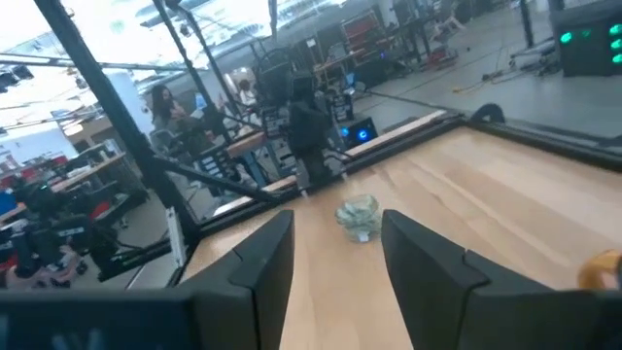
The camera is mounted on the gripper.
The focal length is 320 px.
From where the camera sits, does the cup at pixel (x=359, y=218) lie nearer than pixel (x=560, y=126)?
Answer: Yes
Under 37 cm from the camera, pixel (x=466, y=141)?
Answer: No
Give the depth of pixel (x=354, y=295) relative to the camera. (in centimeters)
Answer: 38.7
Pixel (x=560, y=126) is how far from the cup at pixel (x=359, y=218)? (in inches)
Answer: 96.2
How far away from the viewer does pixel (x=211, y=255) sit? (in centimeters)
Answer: 66.5
